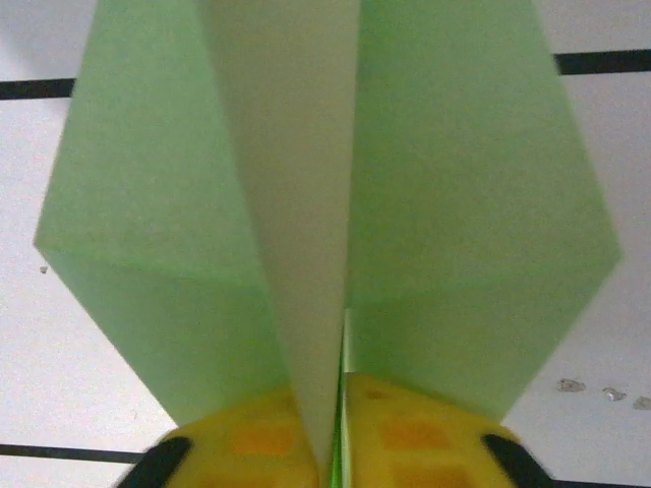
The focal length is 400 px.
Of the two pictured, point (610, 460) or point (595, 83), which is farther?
point (610, 460)

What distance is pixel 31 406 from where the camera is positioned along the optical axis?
11.4cm

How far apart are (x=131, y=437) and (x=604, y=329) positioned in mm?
126

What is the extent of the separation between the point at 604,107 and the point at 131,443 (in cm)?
14.3

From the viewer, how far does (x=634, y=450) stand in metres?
0.10

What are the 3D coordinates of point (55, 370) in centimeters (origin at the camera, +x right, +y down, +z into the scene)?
(-7.5, 3.4, 11.0)

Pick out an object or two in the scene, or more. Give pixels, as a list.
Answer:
- paper plane (458, 225)

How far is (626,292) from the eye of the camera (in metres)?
0.09

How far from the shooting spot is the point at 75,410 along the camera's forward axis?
0.371 feet

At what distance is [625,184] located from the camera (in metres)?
0.08

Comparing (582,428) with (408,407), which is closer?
(408,407)

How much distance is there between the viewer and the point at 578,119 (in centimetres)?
8.0

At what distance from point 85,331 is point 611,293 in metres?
0.13

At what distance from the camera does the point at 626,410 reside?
0.09 meters

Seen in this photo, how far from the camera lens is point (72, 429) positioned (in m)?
0.12

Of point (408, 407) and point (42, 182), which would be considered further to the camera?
point (42, 182)

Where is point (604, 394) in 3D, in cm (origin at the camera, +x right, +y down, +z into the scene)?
(6.6, 3.5, 9.4)
